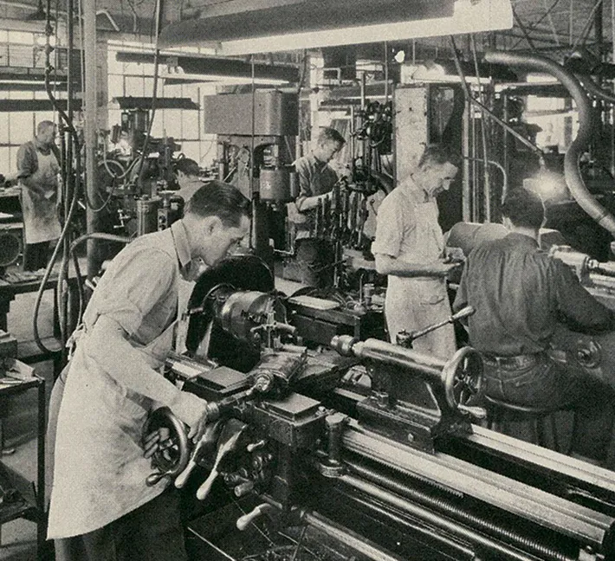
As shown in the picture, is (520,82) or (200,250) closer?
(200,250)

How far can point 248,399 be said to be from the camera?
175 centimetres

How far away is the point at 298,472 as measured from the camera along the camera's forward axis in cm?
171

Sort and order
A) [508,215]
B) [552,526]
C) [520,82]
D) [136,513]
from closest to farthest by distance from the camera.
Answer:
[552,526] < [136,513] < [508,215] < [520,82]

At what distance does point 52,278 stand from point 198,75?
1658 millimetres

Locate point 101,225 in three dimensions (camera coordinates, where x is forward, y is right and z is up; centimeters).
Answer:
(309, -86, 23)

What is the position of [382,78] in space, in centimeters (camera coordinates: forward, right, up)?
(930, 95, 256)

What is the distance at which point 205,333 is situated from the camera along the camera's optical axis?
226cm

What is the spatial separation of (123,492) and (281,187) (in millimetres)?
1671

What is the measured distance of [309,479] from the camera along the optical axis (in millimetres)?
1730

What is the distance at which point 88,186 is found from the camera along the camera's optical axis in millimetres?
2939

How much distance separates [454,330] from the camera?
367cm

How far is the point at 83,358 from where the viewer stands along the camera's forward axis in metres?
1.99

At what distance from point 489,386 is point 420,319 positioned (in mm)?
701

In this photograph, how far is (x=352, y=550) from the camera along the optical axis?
1.59 metres

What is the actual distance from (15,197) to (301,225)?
14.7ft

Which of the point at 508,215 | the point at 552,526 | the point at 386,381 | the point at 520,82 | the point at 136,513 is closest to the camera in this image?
the point at 552,526

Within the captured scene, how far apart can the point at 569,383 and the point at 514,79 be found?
249cm

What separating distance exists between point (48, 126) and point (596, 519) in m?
5.99

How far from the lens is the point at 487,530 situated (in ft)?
4.72

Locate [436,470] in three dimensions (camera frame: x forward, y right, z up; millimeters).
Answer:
(1537, 271, -398)

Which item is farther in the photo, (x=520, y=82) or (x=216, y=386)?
(x=520, y=82)

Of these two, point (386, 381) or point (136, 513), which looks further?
point (136, 513)
